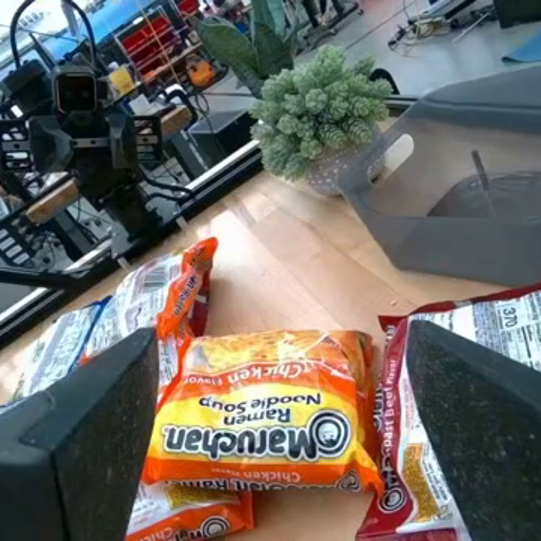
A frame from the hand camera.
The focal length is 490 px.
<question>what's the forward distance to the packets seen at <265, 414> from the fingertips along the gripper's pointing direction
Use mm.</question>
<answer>The approach-axis offset between the TCP and the packets seen at <265, 414> is 120 mm.</answer>
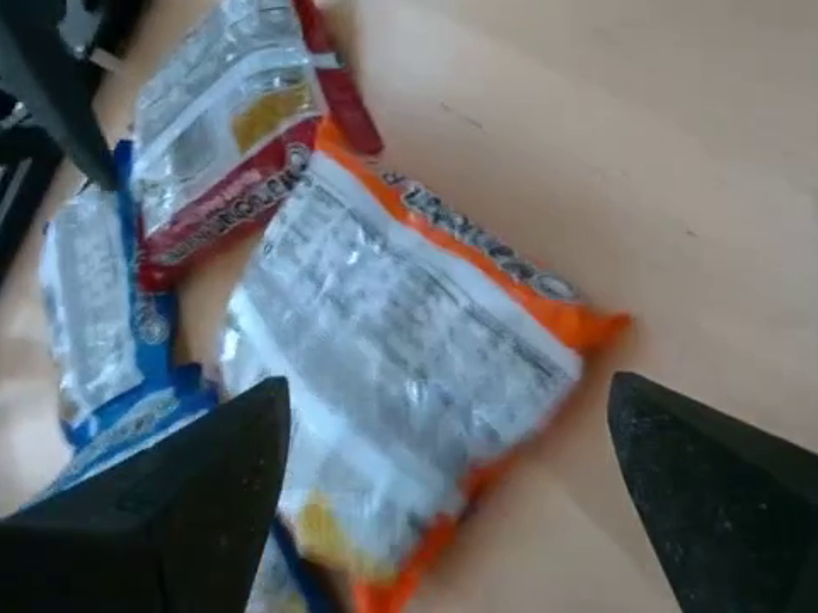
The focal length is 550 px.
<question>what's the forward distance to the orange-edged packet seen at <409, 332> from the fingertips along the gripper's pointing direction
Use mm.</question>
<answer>The approach-axis offset between the TCP and the orange-edged packet seen at <409, 332> is 41 mm.</answer>
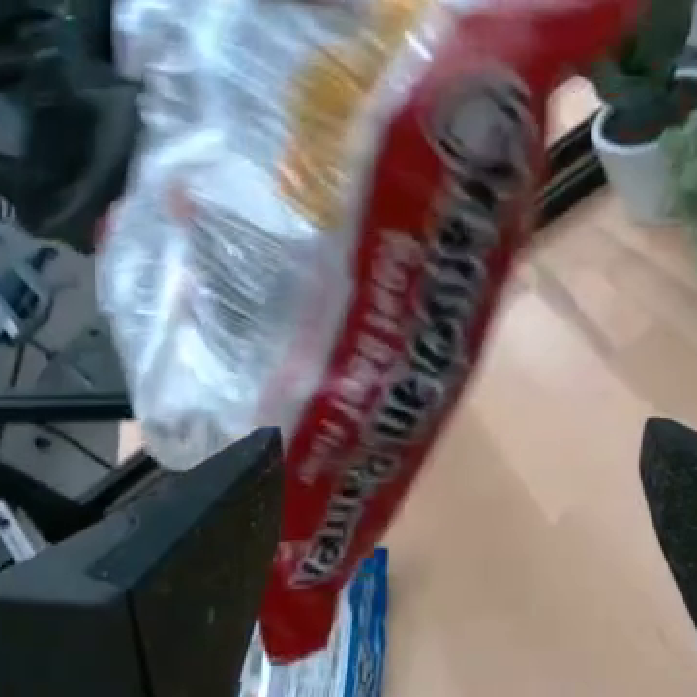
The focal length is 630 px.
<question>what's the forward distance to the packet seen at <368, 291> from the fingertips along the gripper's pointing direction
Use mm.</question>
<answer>The approach-axis offset between the TCP and the packet seen at <368, 291> is 40 mm.</answer>
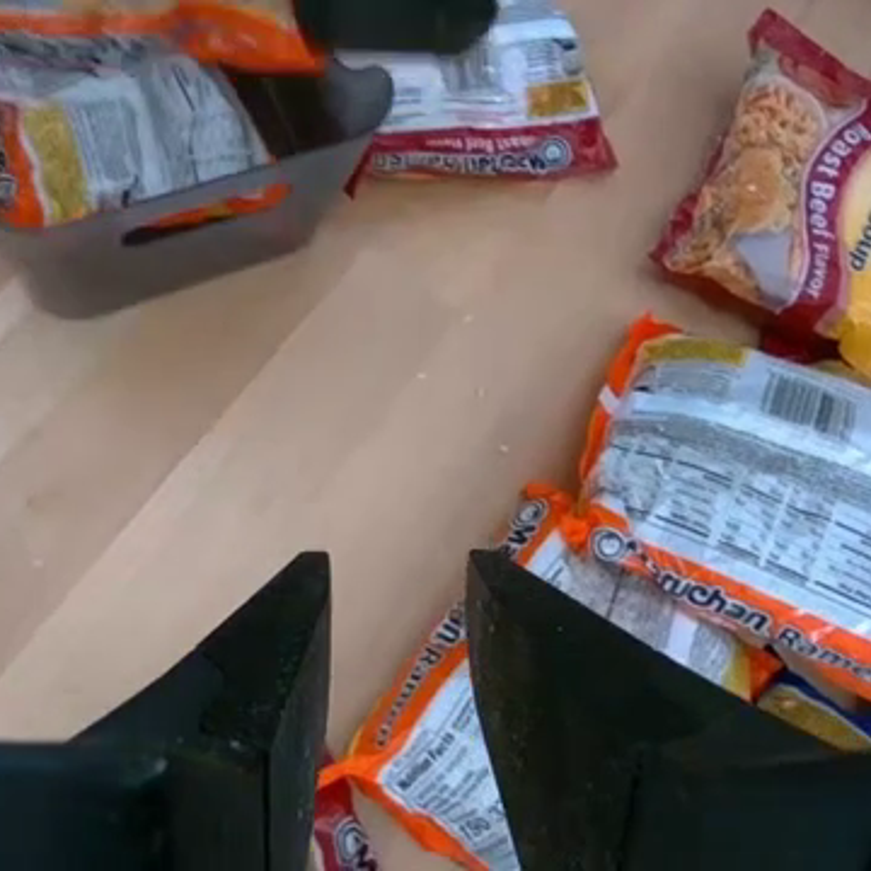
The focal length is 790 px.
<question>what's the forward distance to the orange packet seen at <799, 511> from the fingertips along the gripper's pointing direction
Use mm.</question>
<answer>The approach-axis offset between the TCP and the orange packet seen at <799, 511> is 141 mm.</answer>
